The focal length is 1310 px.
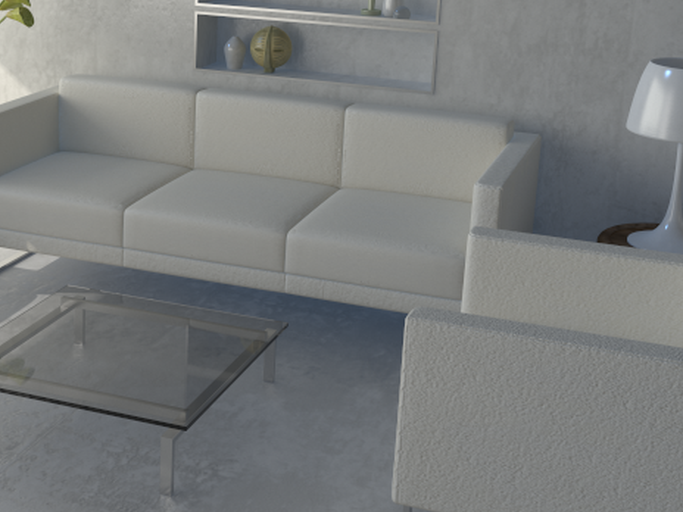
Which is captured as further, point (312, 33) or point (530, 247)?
point (312, 33)

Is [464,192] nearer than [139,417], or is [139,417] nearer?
[139,417]

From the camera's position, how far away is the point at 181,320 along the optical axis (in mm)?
3813

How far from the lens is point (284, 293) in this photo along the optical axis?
15.3 ft

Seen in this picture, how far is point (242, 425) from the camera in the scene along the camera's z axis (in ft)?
11.9

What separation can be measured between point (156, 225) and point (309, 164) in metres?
0.70

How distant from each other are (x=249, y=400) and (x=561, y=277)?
98 centimetres

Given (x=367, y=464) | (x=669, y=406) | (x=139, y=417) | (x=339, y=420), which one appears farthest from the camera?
(x=339, y=420)

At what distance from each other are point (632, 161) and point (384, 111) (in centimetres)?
86

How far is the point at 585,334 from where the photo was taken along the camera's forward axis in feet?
9.09

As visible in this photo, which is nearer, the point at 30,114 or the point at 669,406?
the point at 669,406

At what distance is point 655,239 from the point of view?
14.0 feet

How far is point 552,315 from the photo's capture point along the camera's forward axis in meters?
3.41

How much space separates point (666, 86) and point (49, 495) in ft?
7.19

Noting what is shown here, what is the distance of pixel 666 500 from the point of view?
276 cm

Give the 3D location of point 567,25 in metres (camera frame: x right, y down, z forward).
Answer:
(0.77, -0.79, 4.53)

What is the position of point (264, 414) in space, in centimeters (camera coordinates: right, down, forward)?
(-22, 44, 369)

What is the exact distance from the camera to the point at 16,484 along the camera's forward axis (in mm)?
3202

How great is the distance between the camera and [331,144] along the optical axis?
4.64 m

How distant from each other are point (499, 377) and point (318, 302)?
1853 mm

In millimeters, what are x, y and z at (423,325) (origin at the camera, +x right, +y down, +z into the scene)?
(169, 145, 2800)

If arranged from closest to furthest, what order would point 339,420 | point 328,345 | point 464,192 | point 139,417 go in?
1. point 139,417
2. point 339,420
3. point 328,345
4. point 464,192

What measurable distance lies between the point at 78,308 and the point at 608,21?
203cm
